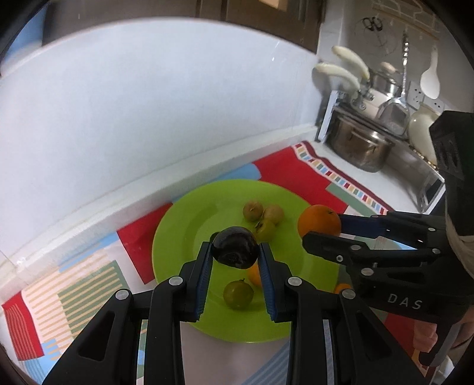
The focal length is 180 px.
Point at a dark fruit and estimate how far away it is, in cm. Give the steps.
Location: (234, 248)
Edge pixels: (229, 266), (242, 227)
Apparent size = sqrt((242 - 229)^2 + (266 - 227)^2) = 41 px
Physical size ≈ 2.7 cm
Depth = focal length * physical size / apparent size = 180 * 2.7 / 41 = 11.9 cm
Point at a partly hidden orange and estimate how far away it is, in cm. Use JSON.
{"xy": [318, 218], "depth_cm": 13.5}
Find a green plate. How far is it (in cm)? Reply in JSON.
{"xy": [211, 207], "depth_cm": 24.3}
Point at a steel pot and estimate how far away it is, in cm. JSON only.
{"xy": [364, 147], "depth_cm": 35.8}
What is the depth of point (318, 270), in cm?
18.3
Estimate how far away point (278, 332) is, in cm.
13.0
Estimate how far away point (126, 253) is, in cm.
18.6
